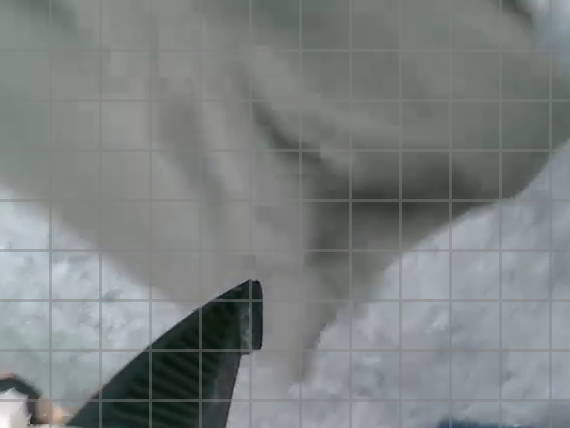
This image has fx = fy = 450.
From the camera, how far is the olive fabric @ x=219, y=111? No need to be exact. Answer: 7 in.
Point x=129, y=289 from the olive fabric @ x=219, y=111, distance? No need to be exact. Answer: 4 in.
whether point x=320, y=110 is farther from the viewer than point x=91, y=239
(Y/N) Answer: N.
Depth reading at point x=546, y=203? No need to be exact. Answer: 7 in.
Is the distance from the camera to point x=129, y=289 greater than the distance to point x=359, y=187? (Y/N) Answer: Y.
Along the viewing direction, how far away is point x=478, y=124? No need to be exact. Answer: 6 in.
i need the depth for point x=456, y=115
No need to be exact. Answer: 6 in.
